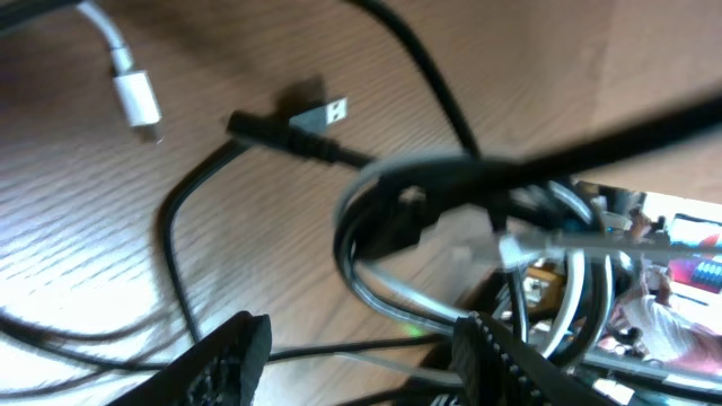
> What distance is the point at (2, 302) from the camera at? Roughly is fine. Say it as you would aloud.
Twelve centimetres
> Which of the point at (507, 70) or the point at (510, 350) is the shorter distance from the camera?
The point at (510, 350)
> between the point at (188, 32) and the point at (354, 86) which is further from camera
The point at (354, 86)
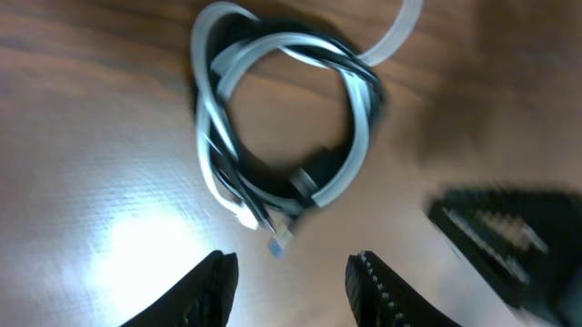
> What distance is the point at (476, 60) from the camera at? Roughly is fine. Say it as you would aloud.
Twenty-six centimetres
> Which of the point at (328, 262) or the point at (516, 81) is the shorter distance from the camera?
The point at (328, 262)
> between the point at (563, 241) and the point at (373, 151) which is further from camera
The point at (373, 151)
